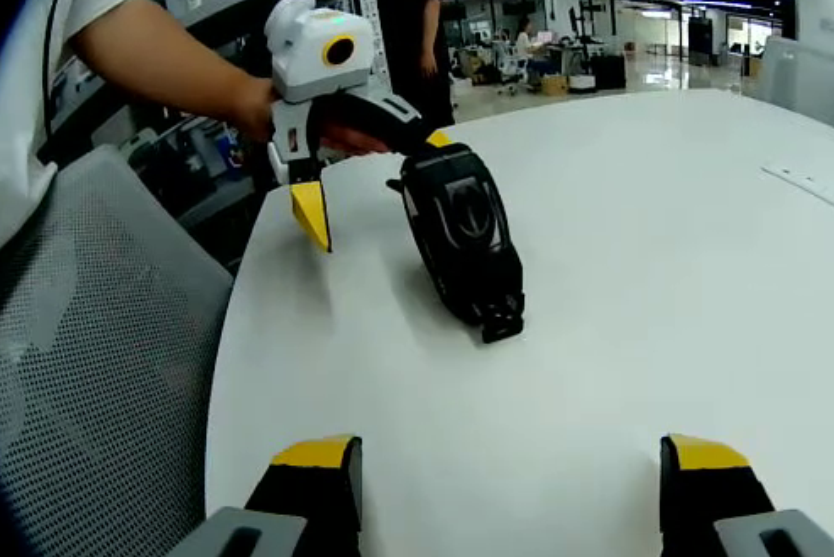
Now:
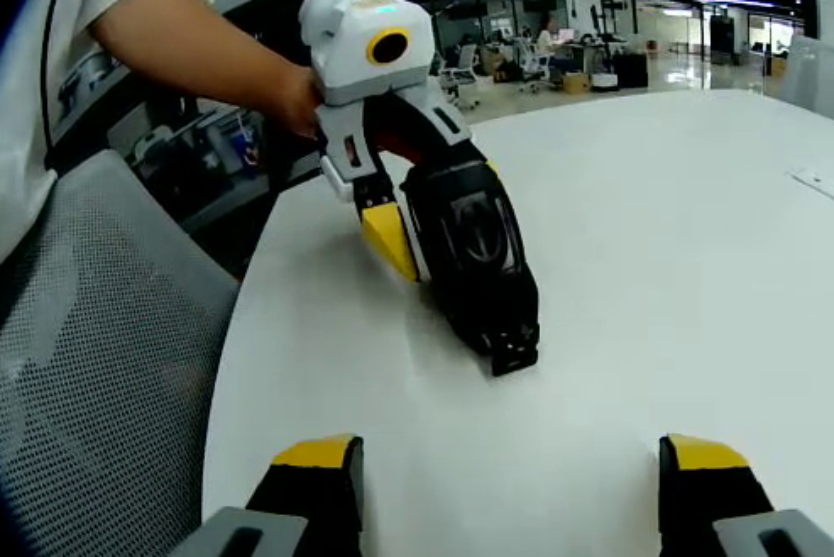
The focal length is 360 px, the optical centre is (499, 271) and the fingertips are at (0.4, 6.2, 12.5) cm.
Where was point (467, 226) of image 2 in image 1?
[460, 204]
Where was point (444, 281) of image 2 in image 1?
[440, 258]
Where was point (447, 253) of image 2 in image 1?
[441, 230]
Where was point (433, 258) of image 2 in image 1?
[430, 237]
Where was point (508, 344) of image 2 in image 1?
[496, 314]
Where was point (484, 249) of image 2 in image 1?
[475, 225]
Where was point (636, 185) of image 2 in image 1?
[614, 178]
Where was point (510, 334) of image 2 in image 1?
[497, 305]
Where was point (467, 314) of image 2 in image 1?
[459, 287]
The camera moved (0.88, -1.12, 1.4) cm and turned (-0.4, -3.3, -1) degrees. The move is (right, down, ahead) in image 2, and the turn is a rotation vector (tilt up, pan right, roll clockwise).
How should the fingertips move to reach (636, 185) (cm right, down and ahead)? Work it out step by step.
Match in image 1: (614, 178)
Lens distortion: small
Without the rotation = (614, 178) rotated by (0.4, 3.3, 1) degrees = (639, 176)
Disparity in y = 176 − 185 = -9 px, too small to triangulate
Depth by eye ≈ 31.1 cm
Right of the camera ≈ 12.8 cm
Down from the camera ≈ -8.0 cm
From the fingertips = (right, down, depth) − fingertips = (12.8, -8.0, 31.1) − (0.4, 6.2, 12.5) = (12.4, -14.2, 18.6) cm
If I closed now, would that point be between the fingertips? no
